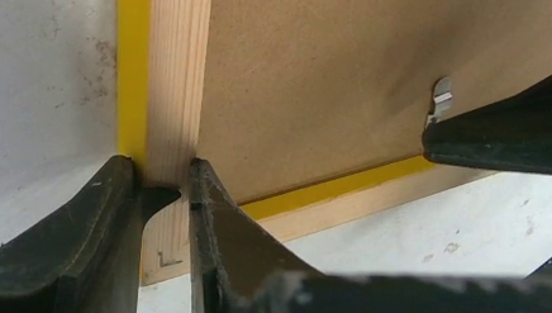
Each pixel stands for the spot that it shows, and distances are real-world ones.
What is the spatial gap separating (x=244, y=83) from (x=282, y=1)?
2.4cm

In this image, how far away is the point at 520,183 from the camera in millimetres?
312

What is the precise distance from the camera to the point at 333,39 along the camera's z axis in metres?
0.161

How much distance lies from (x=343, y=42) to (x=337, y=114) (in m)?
0.026

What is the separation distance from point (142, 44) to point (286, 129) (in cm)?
6.2

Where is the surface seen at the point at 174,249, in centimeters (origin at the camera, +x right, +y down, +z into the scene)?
(-3.0, 2.7, 16.1)

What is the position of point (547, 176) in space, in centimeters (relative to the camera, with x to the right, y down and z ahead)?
(14.4, 1.0, 32.5)

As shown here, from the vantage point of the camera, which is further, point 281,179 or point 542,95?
point 281,179

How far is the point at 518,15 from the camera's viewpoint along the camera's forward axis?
0.206m

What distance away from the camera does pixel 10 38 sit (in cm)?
11.6

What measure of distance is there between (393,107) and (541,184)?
0.549 ft

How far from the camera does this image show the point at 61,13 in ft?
0.393

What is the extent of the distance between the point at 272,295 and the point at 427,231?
0.865 feet

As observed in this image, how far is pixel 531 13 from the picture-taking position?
0.210 m

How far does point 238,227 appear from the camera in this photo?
0.095 meters

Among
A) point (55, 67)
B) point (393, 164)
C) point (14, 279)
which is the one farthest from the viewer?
point (393, 164)

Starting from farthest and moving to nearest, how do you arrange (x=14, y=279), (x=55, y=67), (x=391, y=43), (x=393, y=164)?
(x=393, y=164)
(x=391, y=43)
(x=55, y=67)
(x=14, y=279)

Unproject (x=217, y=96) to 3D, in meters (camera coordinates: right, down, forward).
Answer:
(-0.016, -0.016, 0.147)

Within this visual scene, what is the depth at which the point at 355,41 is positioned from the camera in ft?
0.546

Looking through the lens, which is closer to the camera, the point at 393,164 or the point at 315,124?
the point at 315,124

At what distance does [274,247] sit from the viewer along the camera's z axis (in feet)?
0.287

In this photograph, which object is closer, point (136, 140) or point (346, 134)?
point (136, 140)
